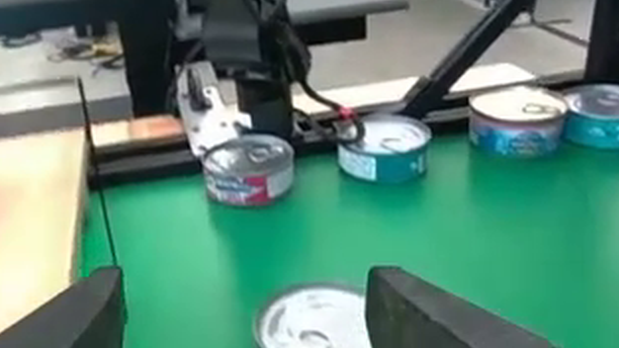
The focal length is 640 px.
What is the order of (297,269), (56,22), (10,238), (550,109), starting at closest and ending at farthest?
(10,238) < (297,269) < (550,109) < (56,22)

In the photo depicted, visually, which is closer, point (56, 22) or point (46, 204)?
point (46, 204)

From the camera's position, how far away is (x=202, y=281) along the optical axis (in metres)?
0.481

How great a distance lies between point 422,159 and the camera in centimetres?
61.8

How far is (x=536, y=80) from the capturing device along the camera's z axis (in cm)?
79.1

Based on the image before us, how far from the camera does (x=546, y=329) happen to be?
0.436 meters

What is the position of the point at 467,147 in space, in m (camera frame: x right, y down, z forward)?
(0.151, -0.026, 0.671)

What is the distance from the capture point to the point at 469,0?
4604 mm

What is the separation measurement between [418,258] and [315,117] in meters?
0.240

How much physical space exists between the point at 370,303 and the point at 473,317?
0.023 meters

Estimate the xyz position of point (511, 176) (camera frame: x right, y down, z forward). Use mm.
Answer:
(176, 3, 615)

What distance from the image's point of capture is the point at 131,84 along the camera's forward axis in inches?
37.99

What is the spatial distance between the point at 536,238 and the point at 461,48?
23.0 cm

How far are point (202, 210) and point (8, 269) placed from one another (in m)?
0.326

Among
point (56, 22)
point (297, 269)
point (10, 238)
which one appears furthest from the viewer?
point (56, 22)

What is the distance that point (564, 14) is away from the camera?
408.2cm

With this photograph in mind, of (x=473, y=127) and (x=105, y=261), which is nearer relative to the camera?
(x=105, y=261)

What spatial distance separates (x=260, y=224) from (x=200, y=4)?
1.765 feet

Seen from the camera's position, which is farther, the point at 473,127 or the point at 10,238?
the point at 473,127

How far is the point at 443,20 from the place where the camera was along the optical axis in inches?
164.66

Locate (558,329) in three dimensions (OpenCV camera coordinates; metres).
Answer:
(0.153, 0.098, 0.436)

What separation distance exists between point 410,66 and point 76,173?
127.58 inches

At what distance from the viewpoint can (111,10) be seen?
0.905m
